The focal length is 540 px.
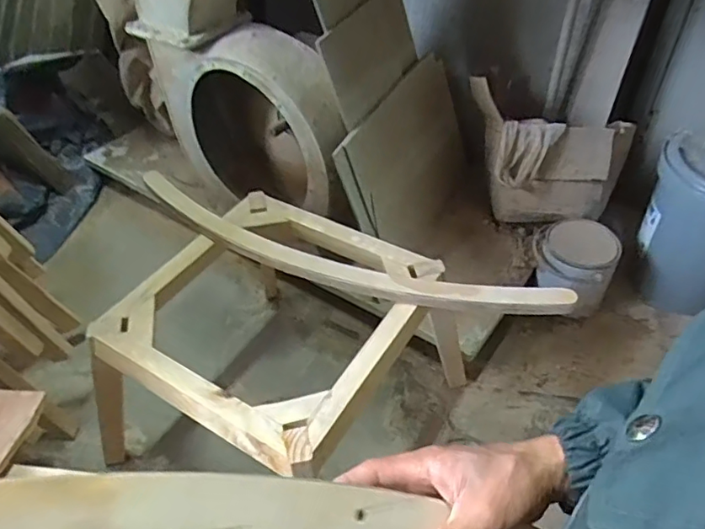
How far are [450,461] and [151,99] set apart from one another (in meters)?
1.60

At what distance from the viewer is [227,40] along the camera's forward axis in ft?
3.90

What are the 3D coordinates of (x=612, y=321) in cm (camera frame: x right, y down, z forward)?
(68.0, 14.8, 142.1)

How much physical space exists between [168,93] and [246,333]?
0.62 metres

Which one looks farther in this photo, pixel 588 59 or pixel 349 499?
pixel 588 59

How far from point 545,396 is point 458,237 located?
1.476ft

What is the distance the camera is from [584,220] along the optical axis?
4.627 feet

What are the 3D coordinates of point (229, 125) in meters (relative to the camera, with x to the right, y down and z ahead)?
(-0.363, -0.410, 1.609)

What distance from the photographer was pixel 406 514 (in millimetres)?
373

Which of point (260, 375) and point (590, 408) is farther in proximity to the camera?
point (260, 375)

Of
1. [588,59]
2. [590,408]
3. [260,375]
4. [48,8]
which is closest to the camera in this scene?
[590,408]

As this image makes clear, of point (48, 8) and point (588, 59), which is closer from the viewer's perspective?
point (588, 59)

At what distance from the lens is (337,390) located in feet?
2.68

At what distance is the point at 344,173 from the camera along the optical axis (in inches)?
45.98

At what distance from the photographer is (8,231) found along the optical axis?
44.26 inches

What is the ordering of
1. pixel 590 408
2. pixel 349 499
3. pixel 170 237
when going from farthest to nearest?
pixel 170 237 → pixel 590 408 → pixel 349 499

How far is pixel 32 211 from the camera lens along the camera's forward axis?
1.71m

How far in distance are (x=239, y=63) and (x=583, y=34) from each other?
93.7cm

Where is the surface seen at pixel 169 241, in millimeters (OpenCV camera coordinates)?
(-582, -74, 1734)

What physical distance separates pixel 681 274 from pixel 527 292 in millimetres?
814

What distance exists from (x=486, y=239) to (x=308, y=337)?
0.54 m

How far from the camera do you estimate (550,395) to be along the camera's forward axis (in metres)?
1.25

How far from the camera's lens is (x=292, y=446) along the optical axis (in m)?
0.74
